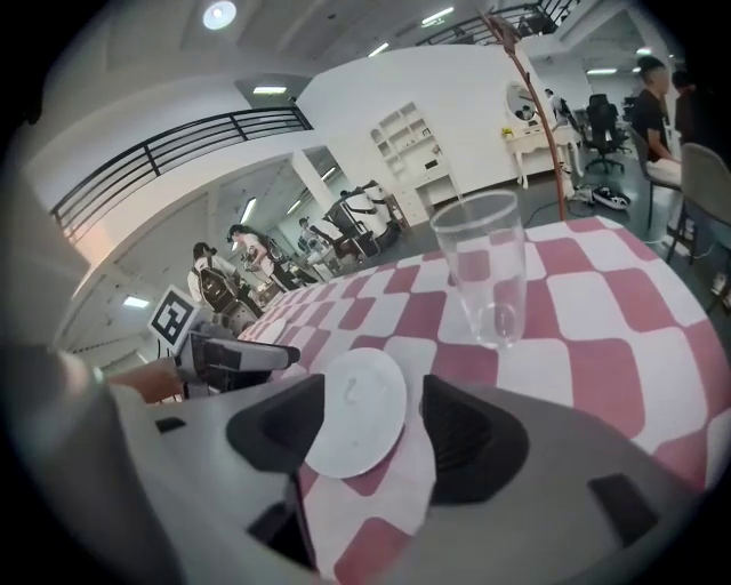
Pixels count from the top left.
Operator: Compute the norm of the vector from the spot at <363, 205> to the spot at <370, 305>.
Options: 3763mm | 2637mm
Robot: 2637mm
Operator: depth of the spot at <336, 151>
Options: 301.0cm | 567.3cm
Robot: 301.0cm
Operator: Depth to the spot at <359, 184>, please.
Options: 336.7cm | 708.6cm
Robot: 336.7cm
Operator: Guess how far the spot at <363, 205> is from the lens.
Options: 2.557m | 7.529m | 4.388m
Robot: 2.557m
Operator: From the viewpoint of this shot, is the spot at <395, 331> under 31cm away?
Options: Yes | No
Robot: Yes
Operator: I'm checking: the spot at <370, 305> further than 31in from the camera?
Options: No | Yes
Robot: No
